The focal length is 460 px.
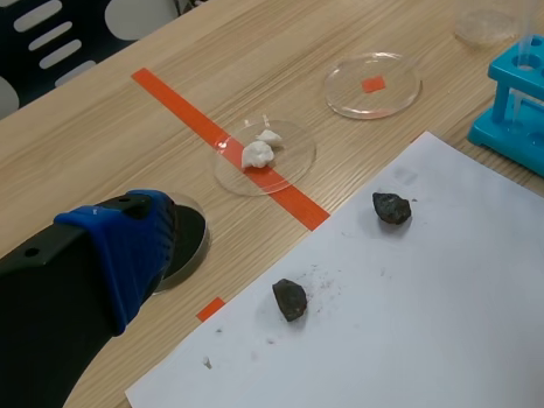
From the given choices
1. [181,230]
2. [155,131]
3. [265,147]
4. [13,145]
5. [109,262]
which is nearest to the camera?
[109,262]

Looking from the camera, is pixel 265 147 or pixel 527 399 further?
pixel 265 147

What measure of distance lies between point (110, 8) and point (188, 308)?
1702mm

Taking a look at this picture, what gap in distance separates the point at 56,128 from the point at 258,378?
1.188ft

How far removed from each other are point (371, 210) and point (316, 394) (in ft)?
0.45

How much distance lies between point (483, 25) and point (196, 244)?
1.079 ft

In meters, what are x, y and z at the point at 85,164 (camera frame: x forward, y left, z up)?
(0.452, 0.177, 0.037)

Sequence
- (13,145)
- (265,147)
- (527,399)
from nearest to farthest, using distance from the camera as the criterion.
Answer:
(527,399)
(265,147)
(13,145)

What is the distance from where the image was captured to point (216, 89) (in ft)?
1.58

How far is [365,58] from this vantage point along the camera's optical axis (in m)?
0.46

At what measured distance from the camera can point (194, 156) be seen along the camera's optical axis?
1.391 ft

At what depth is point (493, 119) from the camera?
0.34 m

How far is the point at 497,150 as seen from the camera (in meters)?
0.34

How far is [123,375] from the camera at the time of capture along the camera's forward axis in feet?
1.00

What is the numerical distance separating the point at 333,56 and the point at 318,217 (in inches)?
8.14

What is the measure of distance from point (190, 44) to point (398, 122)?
28.3 centimetres

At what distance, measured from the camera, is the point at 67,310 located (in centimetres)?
8.3

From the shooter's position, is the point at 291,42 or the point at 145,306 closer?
the point at 145,306

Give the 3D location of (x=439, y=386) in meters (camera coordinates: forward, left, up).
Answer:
(0.252, -0.095, -0.104)

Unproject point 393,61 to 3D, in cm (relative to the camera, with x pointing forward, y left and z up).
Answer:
(44.3, -12.0, 14.1)

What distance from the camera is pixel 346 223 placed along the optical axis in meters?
0.34

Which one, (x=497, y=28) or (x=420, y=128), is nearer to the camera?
(x=420, y=128)

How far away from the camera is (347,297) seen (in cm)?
30.0
